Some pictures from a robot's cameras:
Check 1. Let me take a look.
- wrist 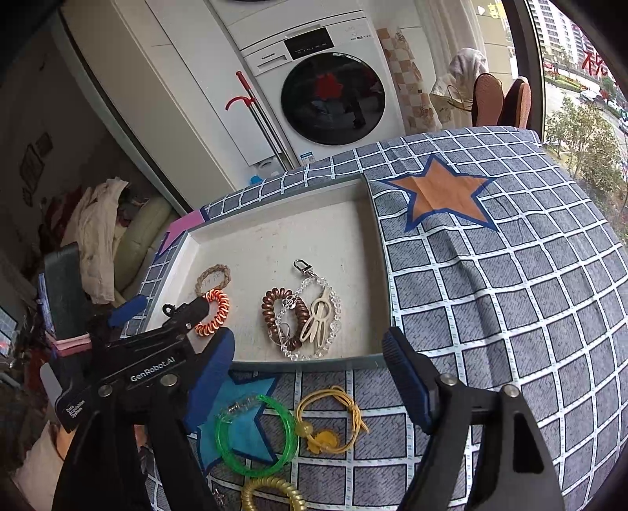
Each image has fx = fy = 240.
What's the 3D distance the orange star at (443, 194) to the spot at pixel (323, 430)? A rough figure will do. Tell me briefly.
It's about 27cm.
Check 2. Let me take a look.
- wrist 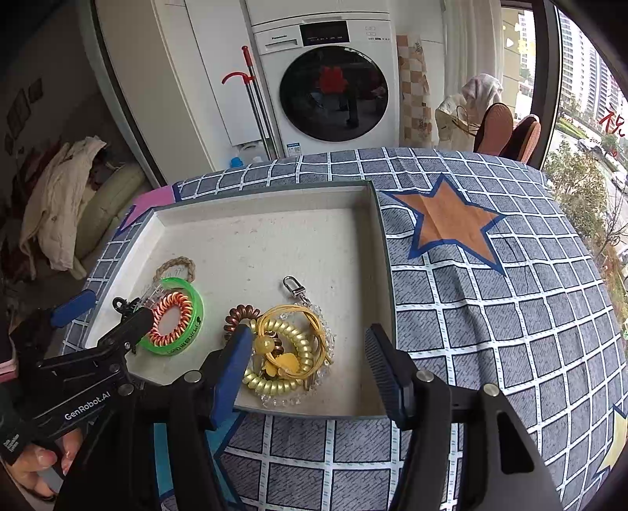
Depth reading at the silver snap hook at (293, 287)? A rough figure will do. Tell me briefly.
Roughly 20cm from the viewpoint.
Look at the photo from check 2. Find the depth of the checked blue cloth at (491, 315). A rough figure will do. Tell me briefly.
Somewhere near 16cm.
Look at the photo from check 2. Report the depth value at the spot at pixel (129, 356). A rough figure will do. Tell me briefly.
18cm, roughly.
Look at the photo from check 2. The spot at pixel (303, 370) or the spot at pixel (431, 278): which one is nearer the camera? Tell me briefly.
The spot at pixel (303, 370) is nearer the lens.
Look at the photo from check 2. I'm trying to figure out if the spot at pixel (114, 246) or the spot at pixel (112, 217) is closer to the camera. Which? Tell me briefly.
The spot at pixel (114, 246) is closer.
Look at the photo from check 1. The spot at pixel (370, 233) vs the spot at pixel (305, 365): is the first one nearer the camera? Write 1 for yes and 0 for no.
0
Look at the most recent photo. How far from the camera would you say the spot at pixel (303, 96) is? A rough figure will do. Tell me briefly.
Estimated at 89cm.
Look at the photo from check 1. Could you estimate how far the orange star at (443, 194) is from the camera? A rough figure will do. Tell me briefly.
Maybe 24cm.
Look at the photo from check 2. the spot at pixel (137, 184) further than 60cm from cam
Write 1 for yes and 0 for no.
1
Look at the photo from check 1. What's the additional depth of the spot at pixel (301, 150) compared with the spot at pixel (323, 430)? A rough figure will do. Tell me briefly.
Approximately 101cm.
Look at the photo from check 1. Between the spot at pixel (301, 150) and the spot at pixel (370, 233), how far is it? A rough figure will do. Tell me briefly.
Around 108cm, point to point.
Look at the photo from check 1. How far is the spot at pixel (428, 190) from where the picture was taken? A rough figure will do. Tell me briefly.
25cm, roughly.
